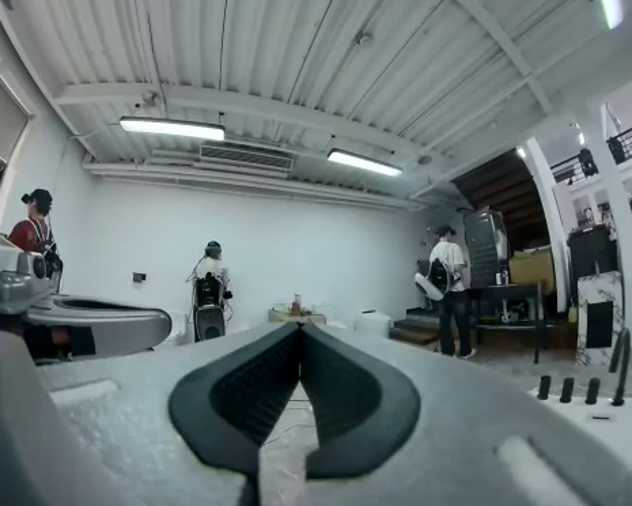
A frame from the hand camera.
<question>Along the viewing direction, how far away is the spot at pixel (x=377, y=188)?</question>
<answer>392 cm.</answer>
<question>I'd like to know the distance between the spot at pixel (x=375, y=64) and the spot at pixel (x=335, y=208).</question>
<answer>254 cm.</answer>
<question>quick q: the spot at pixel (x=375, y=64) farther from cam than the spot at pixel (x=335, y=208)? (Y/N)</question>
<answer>N.</answer>
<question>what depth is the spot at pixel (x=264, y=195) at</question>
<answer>321 cm.</answer>
